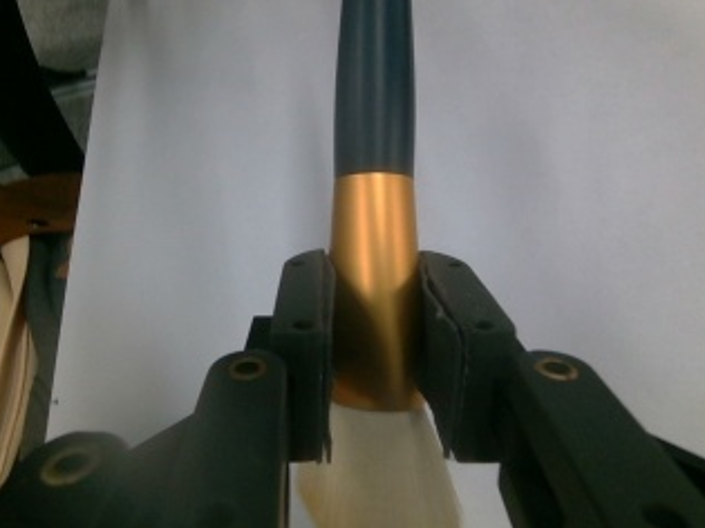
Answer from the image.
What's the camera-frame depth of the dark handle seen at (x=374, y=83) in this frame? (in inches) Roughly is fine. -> About 3in.
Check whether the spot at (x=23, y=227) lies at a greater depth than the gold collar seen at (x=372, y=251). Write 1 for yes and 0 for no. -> 1
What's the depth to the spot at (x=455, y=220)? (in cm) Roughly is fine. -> Roughly 20cm from the viewpoint.
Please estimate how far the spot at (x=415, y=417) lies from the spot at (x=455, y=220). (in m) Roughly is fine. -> Approximately 0.13m.
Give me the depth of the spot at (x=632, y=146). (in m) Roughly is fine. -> I'd estimate 0.21m.
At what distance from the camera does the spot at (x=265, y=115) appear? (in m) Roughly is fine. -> 0.24m from the camera.
